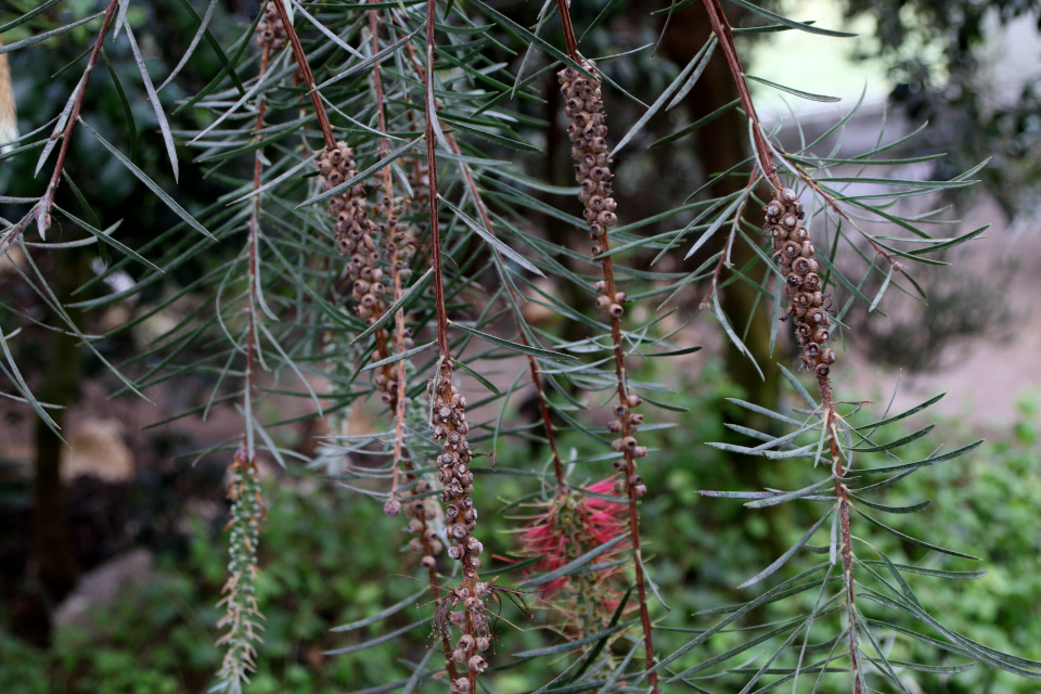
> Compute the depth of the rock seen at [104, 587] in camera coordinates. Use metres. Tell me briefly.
Looks like 2.140 m.
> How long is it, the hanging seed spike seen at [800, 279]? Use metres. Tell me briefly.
0.068 m end to end.
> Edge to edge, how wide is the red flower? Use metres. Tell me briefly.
0.052 m or so.
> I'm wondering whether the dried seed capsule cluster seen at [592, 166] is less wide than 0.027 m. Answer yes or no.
Yes
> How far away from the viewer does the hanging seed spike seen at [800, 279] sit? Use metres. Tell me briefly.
Somewhere near 0.355 m.
